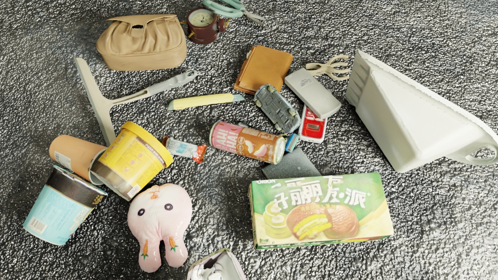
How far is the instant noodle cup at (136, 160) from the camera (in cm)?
68.6
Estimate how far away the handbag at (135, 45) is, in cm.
85.7
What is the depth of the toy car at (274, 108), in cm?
76.9
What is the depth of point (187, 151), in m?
0.735
